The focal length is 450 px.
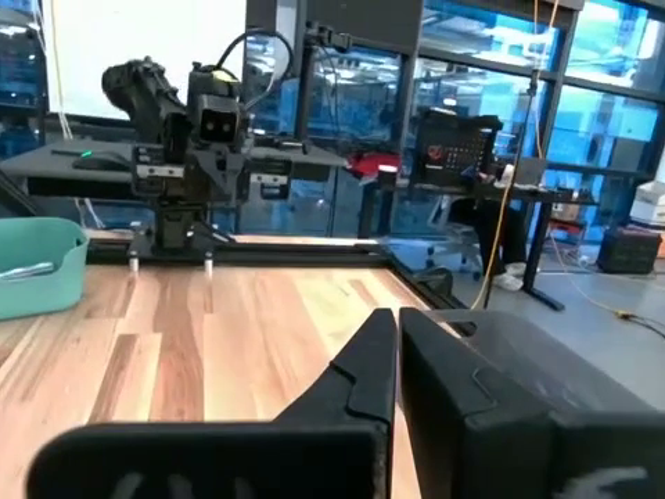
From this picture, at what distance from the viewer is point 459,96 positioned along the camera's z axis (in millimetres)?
3958

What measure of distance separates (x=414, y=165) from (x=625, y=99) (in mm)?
3636

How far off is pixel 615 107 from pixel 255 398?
5.42 metres

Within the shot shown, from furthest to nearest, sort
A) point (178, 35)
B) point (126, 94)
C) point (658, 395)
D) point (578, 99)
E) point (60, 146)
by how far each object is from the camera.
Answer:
point (578, 99), point (178, 35), point (658, 395), point (60, 146), point (126, 94)

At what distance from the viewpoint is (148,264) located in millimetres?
709

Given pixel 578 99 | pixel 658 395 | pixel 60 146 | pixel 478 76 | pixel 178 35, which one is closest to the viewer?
pixel 60 146

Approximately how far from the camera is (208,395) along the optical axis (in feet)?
1.36

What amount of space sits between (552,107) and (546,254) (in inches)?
61.30

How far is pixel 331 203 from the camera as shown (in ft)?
12.07

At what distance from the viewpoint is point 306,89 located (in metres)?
1.50

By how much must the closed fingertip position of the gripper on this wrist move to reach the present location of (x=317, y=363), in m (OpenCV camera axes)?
(-0.031, 0.104, 0.377)

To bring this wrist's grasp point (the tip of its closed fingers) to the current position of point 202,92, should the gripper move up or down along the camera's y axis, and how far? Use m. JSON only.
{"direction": "up", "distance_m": 0.210}

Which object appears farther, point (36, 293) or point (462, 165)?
point (462, 165)

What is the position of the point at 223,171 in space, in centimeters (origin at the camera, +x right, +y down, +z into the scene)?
(-12.2, -8.9, 51.5)

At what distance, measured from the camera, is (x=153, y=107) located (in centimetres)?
68.9

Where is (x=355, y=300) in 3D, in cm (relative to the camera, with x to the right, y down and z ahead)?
(3.5, 7.4, 66.3)

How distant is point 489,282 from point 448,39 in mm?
2284

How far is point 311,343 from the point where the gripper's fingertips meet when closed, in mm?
429

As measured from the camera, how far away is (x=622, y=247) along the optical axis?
3.94 m

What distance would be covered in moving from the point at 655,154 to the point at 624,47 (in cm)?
126.3

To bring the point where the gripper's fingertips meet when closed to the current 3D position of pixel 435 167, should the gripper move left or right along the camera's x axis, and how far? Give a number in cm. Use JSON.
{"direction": "right", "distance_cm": 53.6}

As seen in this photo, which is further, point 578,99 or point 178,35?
point 578,99

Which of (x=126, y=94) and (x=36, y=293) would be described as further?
(x=126, y=94)

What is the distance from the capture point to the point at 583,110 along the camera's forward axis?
4503mm

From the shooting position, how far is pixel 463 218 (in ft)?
11.01

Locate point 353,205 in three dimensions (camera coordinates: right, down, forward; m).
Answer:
(0.182, -0.359, 3.707)

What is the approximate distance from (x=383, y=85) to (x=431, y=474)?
3.96 meters
